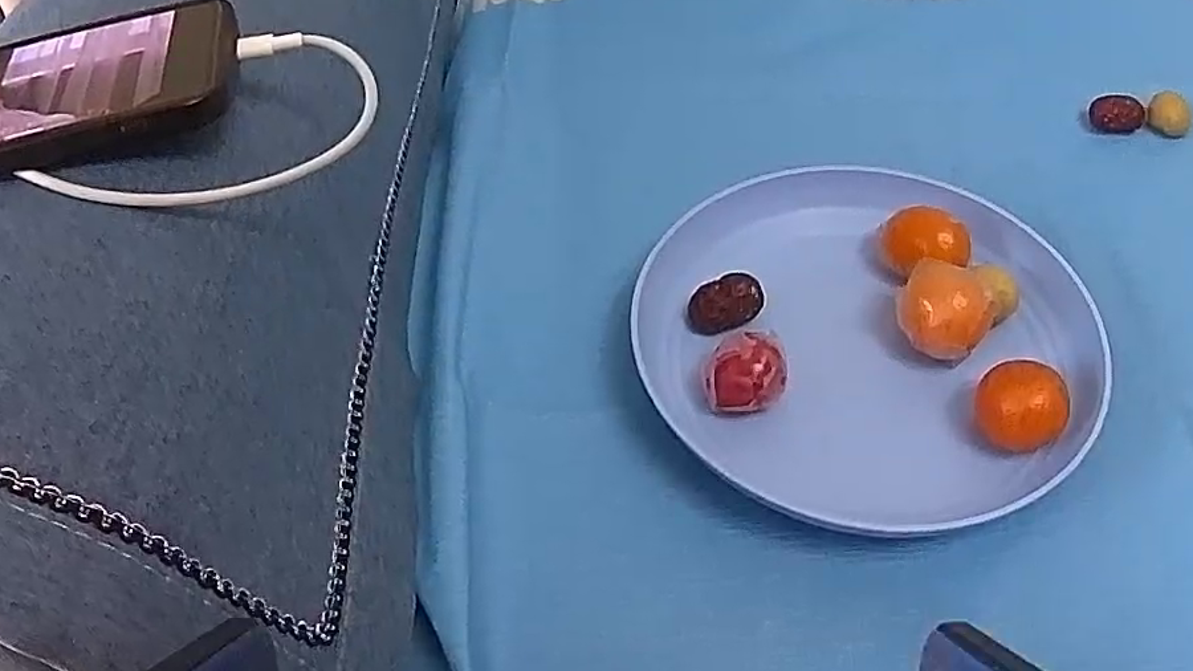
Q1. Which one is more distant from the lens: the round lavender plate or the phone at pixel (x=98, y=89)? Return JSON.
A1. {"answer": "round lavender plate"}

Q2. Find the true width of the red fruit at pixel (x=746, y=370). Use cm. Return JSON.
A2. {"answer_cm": 3.3}

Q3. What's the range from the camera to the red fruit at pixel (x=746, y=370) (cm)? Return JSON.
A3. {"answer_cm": 37.5}

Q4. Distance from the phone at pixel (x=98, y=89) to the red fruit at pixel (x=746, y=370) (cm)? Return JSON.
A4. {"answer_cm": 25.6}

